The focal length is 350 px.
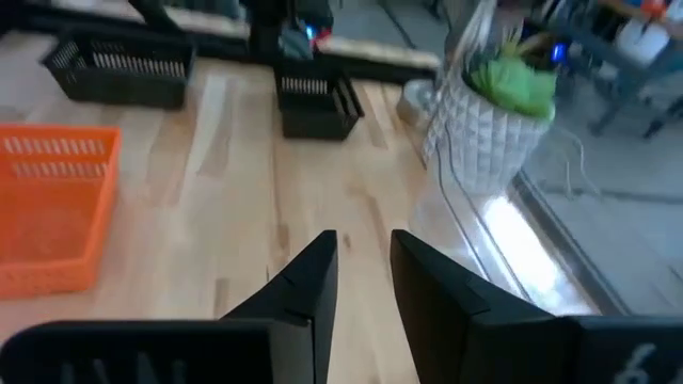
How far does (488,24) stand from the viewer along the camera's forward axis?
48.4cm

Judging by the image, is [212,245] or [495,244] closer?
[212,245]

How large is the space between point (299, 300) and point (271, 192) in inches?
13.29

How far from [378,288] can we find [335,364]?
0.277 ft

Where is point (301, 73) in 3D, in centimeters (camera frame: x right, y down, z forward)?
(-5.9, -18.6, 55.1)

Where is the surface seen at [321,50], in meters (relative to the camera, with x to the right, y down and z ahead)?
(-0.032, -0.267, 0.661)

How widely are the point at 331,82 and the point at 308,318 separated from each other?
0.537 meters

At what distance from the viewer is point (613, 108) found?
2.948 m

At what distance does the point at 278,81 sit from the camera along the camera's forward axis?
1.669ft

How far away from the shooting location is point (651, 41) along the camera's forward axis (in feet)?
8.575

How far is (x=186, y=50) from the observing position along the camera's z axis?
0.517 m

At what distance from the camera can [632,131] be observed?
117.58 inches

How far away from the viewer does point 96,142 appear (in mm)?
328

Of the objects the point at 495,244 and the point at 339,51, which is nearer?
the point at 495,244

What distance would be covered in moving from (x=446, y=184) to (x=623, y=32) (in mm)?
3395

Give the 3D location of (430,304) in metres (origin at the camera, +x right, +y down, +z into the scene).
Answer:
(0.020, 0.024, 0.074)

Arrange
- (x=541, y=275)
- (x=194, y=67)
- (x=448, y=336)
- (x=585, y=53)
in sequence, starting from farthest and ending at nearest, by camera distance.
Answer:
1. (x=585, y=53)
2. (x=194, y=67)
3. (x=541, y=275)
4. (x=448, y=336)

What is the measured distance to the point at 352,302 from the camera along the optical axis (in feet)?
1.044

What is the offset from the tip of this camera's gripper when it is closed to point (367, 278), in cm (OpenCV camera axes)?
(1.8, 6.7, 23.1)

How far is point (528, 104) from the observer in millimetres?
388

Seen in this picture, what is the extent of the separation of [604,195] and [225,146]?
8.189 feet

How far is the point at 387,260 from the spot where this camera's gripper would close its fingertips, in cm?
26.1

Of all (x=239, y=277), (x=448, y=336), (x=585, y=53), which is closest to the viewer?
(x=448, y=336)

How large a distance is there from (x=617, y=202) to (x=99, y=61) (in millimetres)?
2641

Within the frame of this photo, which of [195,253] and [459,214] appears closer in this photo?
[195,253]

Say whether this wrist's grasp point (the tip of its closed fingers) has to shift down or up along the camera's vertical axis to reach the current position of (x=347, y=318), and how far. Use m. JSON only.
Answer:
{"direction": "down", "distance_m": 0.093}

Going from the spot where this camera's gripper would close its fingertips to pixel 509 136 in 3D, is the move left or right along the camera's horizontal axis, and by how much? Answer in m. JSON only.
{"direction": "right", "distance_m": 0.188}
